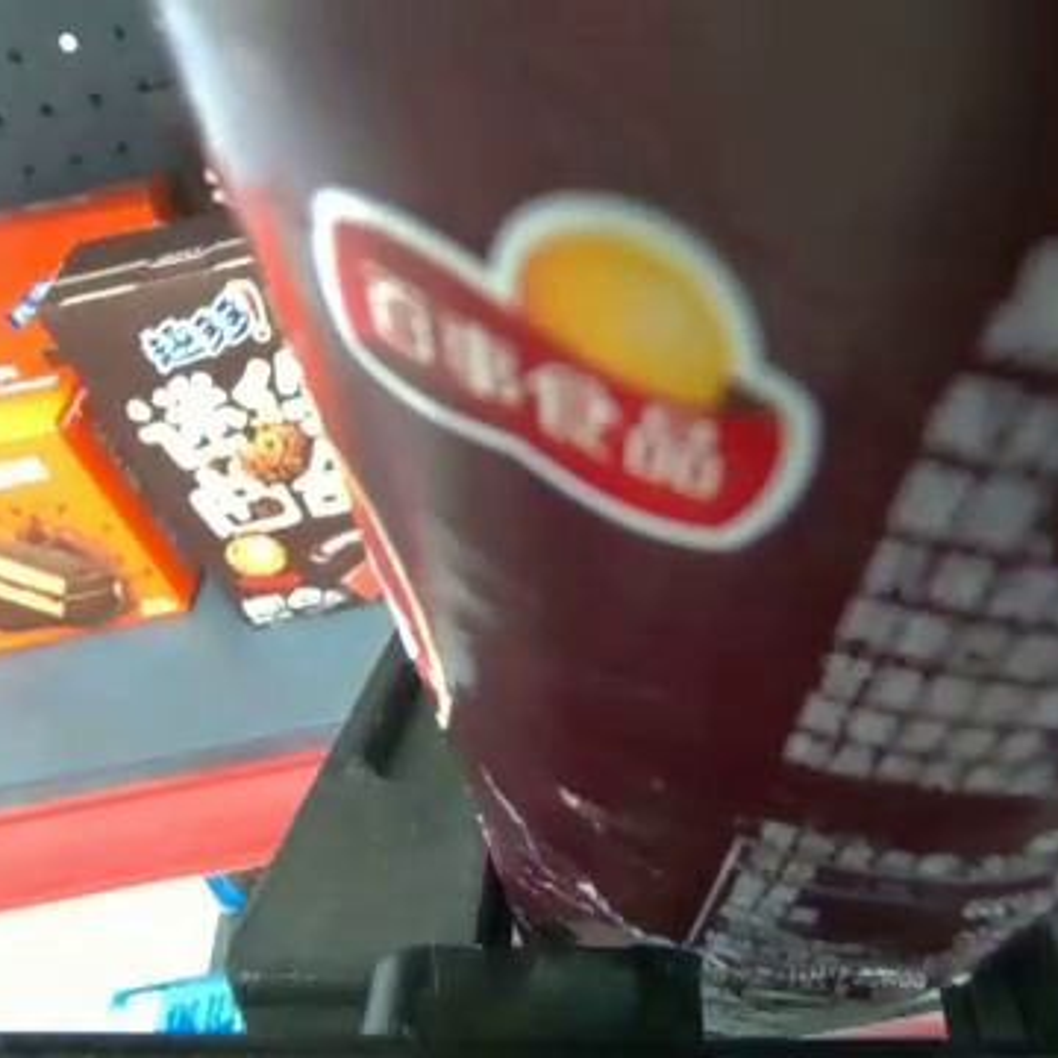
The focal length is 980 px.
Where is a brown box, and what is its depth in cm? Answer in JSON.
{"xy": [157, 310], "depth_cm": 28.6}
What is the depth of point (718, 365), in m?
0.035
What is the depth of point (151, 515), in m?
0.367
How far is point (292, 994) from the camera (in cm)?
6.8
